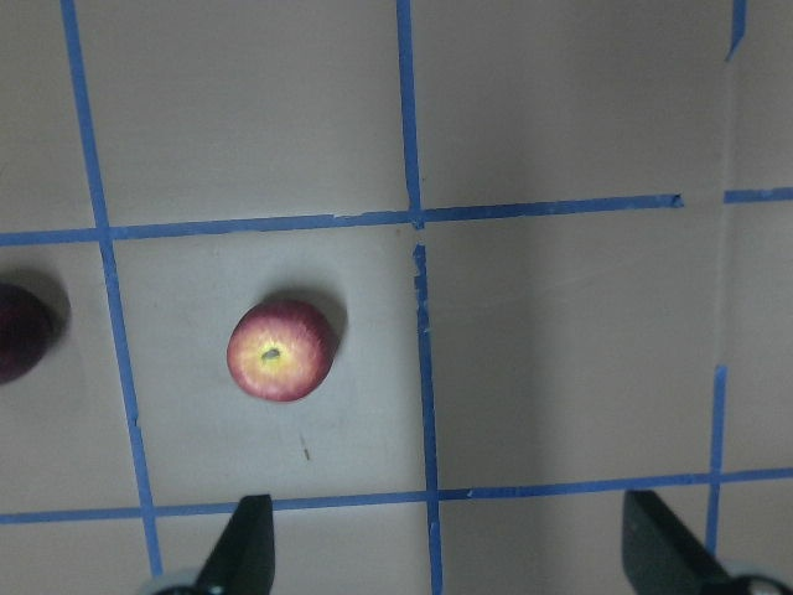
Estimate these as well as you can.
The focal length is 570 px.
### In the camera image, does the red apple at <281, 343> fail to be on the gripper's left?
No.

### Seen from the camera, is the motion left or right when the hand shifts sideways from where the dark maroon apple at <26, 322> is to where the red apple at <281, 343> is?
Right.

